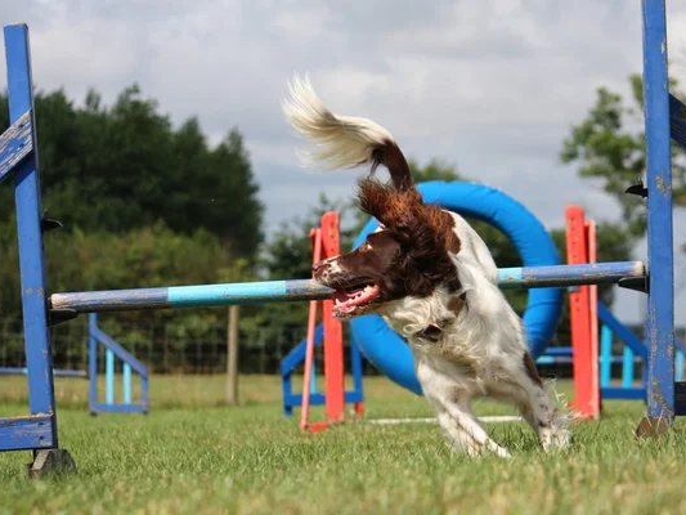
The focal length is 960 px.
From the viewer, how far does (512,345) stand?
4.02 m

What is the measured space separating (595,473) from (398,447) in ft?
6.05

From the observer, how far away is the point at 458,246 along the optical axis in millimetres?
4232

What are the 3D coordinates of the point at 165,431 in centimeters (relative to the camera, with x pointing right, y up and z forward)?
(-127, -124, 685)

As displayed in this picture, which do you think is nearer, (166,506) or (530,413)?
(166,506)

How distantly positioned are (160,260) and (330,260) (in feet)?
68.3

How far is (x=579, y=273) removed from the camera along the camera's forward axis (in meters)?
4.09

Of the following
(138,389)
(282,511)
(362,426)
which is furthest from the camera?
(138,389)

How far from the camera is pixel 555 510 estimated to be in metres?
2.09

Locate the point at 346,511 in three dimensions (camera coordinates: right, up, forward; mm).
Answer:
(9, -565, 2131)

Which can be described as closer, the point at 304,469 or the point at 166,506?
the point at 166,506

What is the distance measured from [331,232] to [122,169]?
2965 cm

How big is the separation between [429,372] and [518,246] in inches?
111

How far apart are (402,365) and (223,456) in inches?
103

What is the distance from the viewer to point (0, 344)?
17.1m

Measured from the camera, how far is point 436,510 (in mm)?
2163

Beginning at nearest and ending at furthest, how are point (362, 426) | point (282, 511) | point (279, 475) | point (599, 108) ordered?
point (282, 511) → point (279, 475) → point (362, 426) → point (599, 108)

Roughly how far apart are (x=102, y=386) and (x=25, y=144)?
1352 cm

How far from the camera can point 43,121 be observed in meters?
31.5

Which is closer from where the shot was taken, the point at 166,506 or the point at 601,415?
the point at 166,506

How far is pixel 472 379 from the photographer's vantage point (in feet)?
13.0

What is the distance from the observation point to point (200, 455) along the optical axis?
4.38 meters

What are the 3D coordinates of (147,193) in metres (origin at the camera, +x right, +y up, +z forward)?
(-7.26, 2.37, 35.66)
